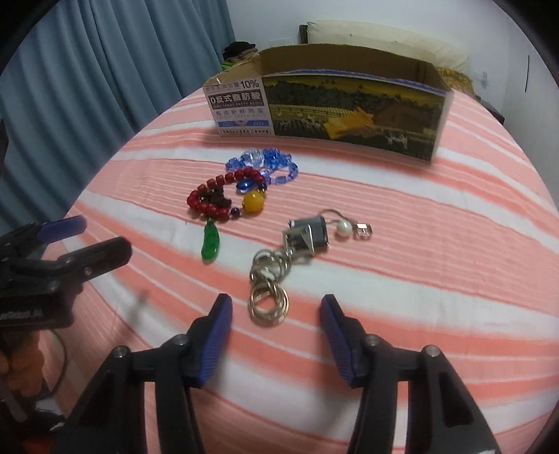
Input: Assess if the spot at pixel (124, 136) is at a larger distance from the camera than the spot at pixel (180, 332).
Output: yep
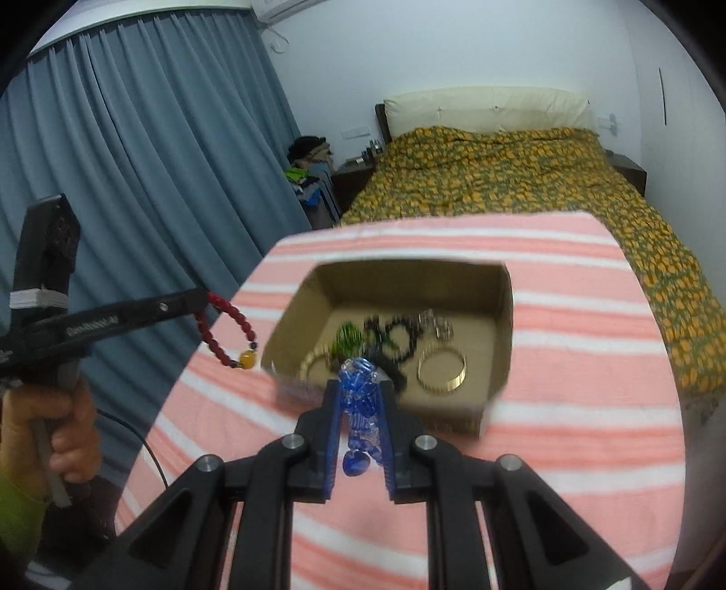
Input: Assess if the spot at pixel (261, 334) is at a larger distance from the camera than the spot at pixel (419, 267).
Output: yep
